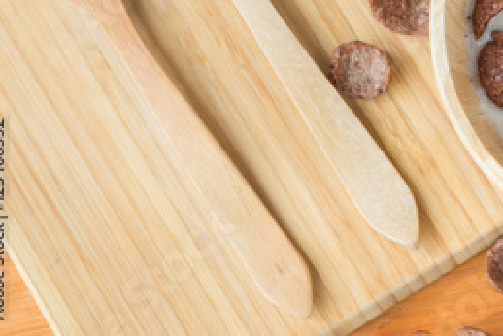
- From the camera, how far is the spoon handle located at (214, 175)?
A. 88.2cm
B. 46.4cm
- B
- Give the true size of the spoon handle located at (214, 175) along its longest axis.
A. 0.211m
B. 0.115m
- B
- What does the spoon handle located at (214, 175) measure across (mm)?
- 14mm
